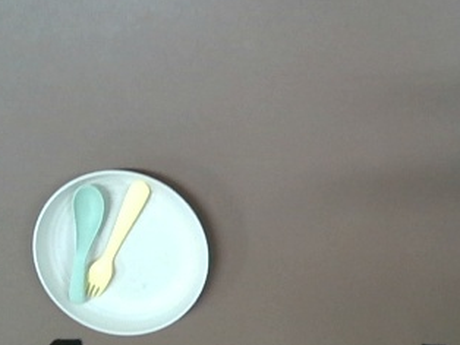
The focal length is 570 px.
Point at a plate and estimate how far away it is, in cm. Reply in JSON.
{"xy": [161, 262], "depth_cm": 66.3}
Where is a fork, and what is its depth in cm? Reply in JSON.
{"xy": [100, 274], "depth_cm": 65.7}
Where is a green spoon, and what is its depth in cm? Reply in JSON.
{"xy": [87, 203], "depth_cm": 63.6}
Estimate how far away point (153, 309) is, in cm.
67.3
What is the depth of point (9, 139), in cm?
63.4
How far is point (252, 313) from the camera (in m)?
0.678
